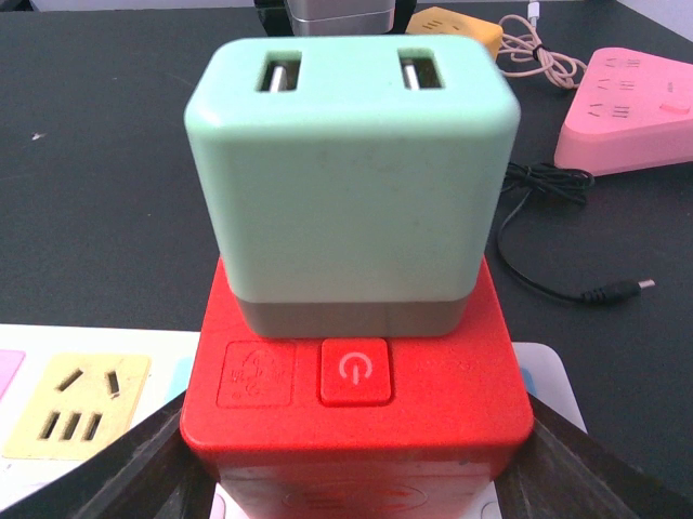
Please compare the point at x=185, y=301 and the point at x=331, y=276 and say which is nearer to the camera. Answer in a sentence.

Pretty sure it's the point at x=331, y=276.

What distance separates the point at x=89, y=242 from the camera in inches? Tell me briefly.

Approximately 8.5 in.

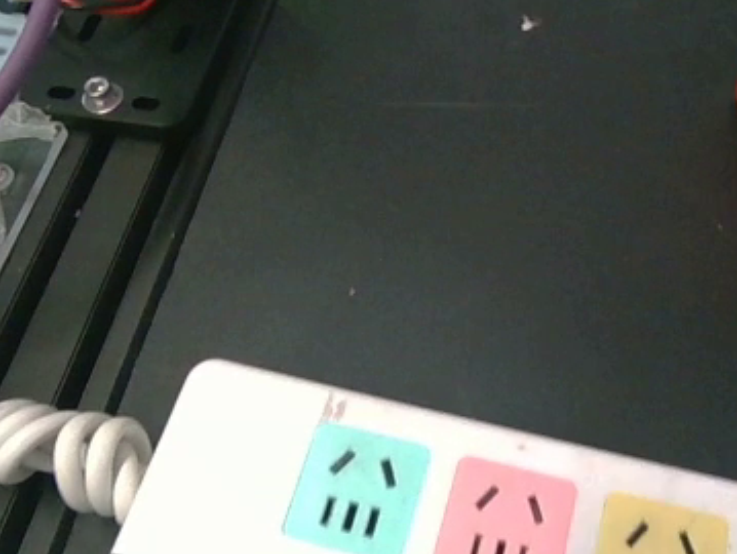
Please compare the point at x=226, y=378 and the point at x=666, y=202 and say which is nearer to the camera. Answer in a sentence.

Pretty sure it's the point at x=226, y=378.

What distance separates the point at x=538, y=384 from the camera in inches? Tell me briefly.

Approximately 10.3 in.

